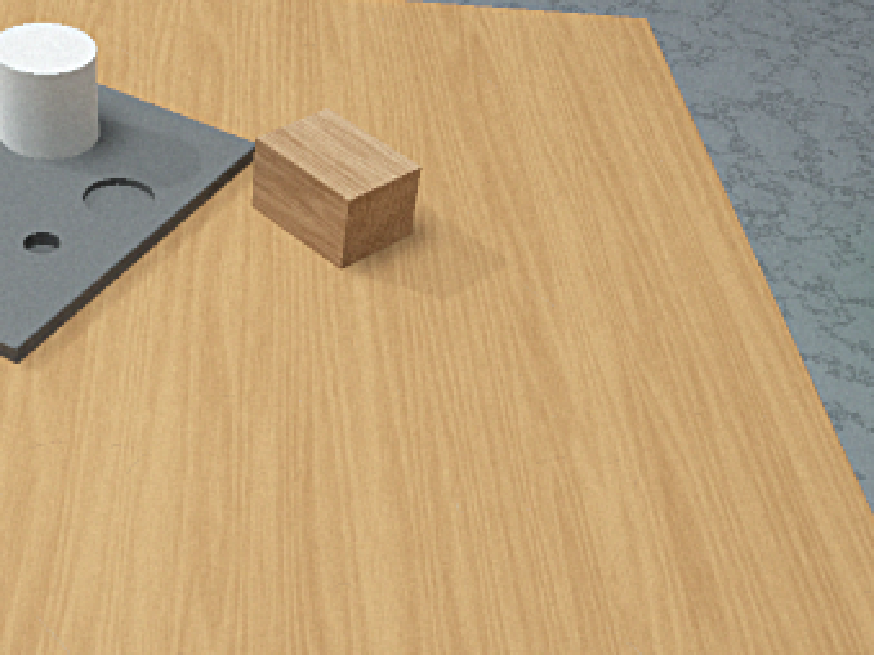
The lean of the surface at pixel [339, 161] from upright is 90 degrees.
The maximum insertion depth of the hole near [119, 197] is 0.4 cm.
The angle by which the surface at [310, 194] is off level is 89 degrees.
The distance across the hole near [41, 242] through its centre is 1.7 cm.
